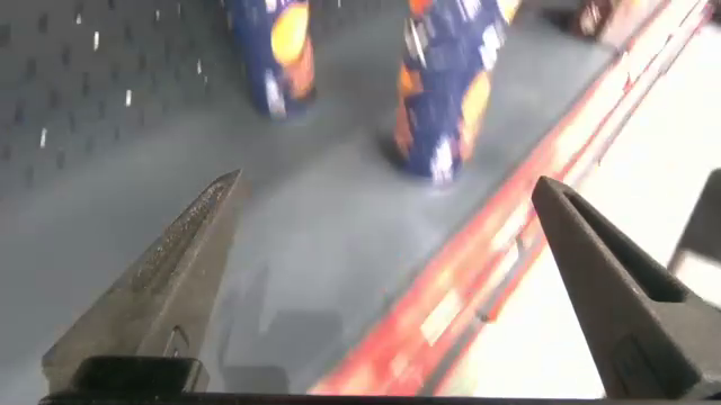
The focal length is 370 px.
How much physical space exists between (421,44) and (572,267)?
178mm

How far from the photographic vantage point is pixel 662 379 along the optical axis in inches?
2.75

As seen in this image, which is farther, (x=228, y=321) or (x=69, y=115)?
(x=69, y=115)

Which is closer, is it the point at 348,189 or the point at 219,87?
the point at 348,189

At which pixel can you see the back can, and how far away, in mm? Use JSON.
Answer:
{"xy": [270, 56], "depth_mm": 324}

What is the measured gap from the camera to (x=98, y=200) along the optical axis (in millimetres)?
286

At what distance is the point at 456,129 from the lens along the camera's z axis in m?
0.28

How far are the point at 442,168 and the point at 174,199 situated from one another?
8.54 inches

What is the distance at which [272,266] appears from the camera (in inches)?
9.95

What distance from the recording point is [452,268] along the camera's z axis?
273mm

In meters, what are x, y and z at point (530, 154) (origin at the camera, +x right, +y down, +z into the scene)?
(0.164, -0.051, 0.352)

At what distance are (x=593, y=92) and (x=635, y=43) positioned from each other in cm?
18.1

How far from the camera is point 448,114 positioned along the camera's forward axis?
264mm

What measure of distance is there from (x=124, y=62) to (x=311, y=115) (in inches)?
6.60

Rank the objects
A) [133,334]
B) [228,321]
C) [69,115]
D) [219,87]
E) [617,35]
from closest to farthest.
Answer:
[133,334] < [228,321] < [69,115] < [219,87] < [617,35]

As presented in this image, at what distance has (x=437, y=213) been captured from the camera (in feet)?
0.97

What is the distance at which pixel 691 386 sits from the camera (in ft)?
0.21

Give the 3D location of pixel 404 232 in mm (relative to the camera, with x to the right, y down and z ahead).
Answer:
(34, 19, 280)
